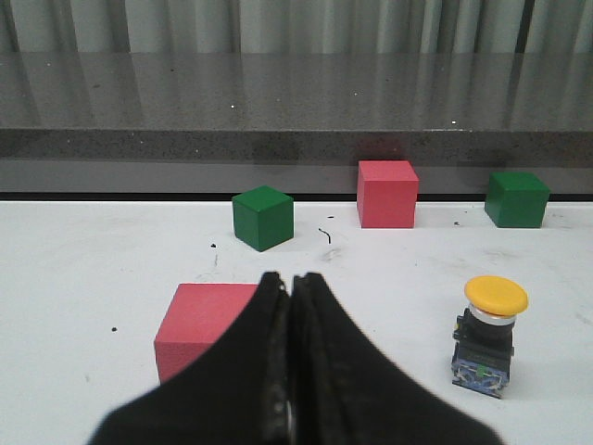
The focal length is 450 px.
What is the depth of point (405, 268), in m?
0.45
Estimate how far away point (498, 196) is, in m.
0.52
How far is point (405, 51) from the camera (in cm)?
115.9
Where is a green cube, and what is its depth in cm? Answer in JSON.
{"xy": [262, 210], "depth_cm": 46.0}
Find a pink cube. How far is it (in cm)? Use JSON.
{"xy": [387, 183], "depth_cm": 49.4}
